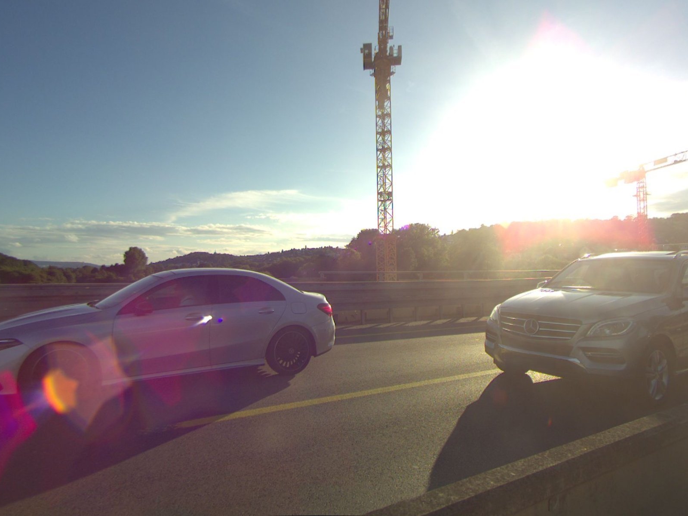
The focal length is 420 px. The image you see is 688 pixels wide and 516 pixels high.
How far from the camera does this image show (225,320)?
17.6 feet

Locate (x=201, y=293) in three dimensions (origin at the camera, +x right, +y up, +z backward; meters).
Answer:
(-1.81, -0.42, -5.26)

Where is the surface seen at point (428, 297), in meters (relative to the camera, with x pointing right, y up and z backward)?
(2.56, -1.17, -13.07)

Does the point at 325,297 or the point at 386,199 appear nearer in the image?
the point at 325,297

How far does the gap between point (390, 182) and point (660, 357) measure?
2383 inches

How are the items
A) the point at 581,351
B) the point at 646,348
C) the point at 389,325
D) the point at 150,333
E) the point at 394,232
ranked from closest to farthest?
the point at 150,333, the point at 646,348, the point at 581,351, the point at 389,325, the point at 394,232

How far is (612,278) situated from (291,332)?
579 cm

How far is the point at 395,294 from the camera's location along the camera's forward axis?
12.2 m

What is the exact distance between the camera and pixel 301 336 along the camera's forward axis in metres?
5.91

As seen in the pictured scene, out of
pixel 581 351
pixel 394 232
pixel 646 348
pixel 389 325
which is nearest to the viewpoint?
pixel 646 348

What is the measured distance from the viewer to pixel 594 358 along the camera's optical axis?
5616 mm

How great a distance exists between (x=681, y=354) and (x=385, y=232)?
191 feet

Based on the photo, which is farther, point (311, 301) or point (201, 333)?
point (311, 301)

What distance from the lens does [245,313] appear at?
17.9ft

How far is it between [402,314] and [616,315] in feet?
27.7

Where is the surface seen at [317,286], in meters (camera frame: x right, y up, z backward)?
(-0.41, -0.40, -6.32)

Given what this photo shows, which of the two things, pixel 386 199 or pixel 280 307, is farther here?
pixel 386 199

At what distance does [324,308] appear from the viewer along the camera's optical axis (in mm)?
6156

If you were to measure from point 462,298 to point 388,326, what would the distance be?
4.17 metres

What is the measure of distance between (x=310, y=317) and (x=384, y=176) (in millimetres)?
60735

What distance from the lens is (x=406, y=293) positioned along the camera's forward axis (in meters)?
12.5

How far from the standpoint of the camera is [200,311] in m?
5.22

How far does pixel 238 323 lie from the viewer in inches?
212
